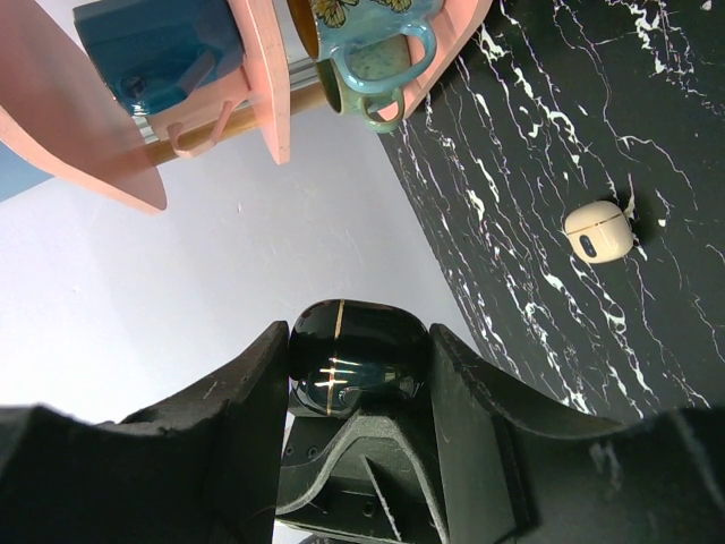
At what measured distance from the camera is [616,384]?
16.23 inches

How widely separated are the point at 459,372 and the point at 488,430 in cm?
2.7

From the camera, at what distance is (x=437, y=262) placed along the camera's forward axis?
800mm

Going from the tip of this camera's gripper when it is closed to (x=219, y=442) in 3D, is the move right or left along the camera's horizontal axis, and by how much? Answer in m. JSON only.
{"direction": "left", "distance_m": 0.021}

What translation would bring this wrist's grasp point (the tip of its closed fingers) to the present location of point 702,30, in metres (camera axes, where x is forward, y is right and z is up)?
(0.070, 0.169, 0.142)

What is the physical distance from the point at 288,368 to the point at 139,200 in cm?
39.8

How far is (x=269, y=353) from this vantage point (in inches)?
4.48

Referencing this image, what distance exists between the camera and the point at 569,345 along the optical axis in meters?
0.464

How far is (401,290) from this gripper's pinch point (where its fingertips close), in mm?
646

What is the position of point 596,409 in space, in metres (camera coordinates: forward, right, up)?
(0.467, 0.243, -0.141)

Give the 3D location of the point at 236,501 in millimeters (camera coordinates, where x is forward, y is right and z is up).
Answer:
(76, -23, -39)

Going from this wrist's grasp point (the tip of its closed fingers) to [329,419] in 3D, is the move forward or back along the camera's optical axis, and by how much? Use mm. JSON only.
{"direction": "forward", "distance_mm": 86}

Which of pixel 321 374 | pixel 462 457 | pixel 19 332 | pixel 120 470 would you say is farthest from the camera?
pixel 19 332

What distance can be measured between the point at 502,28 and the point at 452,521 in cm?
37.3

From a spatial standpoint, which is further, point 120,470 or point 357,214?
point 357,214

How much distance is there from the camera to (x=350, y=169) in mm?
808

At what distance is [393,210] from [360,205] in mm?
60

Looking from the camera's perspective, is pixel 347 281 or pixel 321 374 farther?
pixel 347 281

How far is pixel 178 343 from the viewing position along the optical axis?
74.5 cm

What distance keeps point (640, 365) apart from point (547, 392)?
0.205 m

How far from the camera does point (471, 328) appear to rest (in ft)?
2.404

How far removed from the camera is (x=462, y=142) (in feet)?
1.644

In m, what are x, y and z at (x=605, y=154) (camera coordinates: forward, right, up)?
(0.311, 0.169, 0.086)

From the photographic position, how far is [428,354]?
0.136 m

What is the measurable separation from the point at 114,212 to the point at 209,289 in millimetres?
210

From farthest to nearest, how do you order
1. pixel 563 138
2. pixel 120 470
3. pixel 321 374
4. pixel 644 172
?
pixel 563 138 → pixel 644 172 → pixel 321 374 → pixel 120 470

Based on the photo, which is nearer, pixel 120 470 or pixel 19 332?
pixel 120 470
